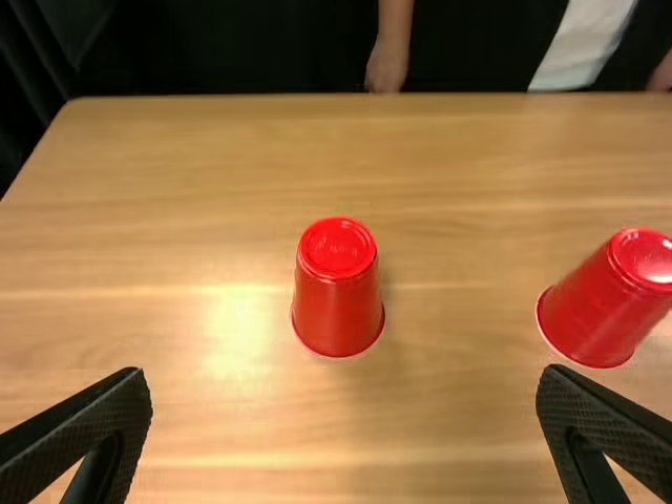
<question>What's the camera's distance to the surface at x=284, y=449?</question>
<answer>About 0.335 m.</answer>
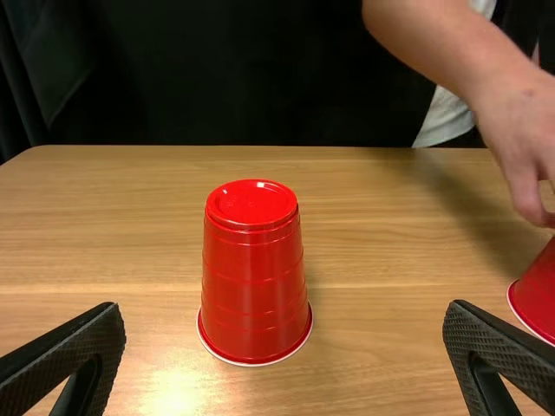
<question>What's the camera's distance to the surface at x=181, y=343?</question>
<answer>About 0.260 m.</answer>
